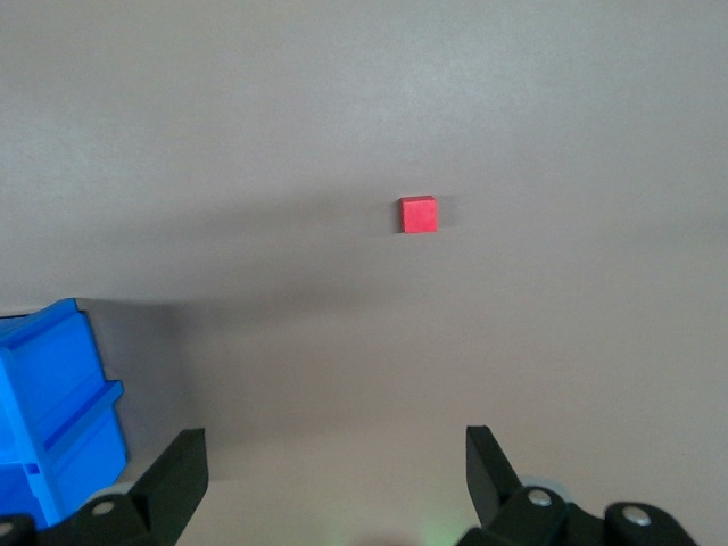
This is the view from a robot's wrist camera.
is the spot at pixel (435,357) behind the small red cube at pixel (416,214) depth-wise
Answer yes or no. Yes
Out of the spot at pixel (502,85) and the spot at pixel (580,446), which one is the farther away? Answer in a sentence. Out of the spot at pixel (502,85) and the spot at pixel (580,446), the one further from the camera is the spot at pixel (580,446).
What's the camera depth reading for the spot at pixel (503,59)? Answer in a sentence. The depth of the spot at pixel (503,59) is 454 mm.
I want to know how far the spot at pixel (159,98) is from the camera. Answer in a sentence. The spot at pixel (159,98) is at a depth of 465 mm.
